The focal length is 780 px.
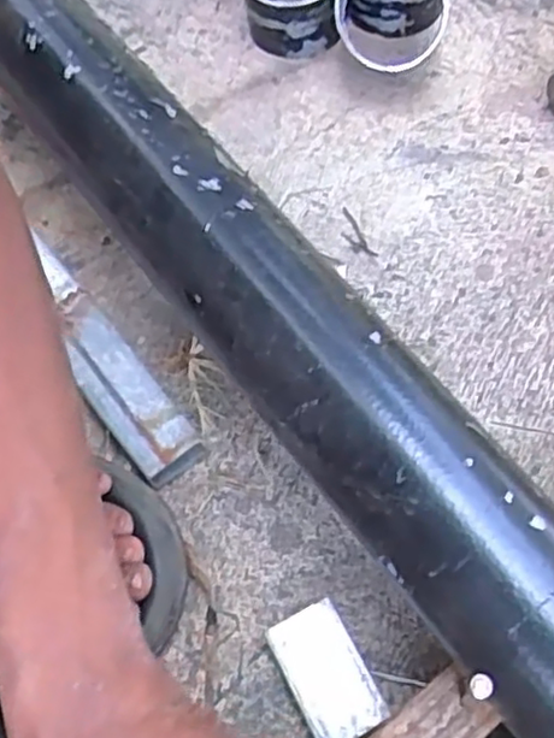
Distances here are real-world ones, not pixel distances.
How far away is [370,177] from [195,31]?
0.647 ft

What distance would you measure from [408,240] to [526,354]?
110 millimetres

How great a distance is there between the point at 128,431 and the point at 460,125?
310 millimetres

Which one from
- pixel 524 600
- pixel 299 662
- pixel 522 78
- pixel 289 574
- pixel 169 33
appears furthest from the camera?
pixel 169 33

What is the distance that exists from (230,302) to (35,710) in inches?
7.15

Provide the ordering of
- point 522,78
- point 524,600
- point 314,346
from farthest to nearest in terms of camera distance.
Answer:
point 522,78, point 314,346, point 524,600

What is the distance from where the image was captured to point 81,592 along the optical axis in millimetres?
268

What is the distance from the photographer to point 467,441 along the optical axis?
31.6 cm

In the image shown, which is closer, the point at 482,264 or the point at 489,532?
the point at 489,532

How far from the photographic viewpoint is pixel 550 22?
573 mm

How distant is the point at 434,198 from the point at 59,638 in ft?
1.230

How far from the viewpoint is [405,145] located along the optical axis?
1.785ft

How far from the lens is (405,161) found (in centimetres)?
54.0

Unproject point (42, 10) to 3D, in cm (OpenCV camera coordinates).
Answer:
(-12.9, -20.0, 46.9)

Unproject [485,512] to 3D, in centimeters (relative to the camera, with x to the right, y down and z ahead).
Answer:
(8.1, 5.6, 29.2)

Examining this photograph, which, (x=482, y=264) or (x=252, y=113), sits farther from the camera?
(x=252, y=113)

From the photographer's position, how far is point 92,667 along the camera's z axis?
0.263m

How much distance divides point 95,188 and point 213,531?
195 millimetres

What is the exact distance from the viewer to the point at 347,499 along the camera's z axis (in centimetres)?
31.8

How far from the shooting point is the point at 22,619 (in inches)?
10.39

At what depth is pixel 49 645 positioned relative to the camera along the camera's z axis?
26.3 cm

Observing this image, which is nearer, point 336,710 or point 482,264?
point 336,710

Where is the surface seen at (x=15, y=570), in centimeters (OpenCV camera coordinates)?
(-8.7, 6.8, 26.7)
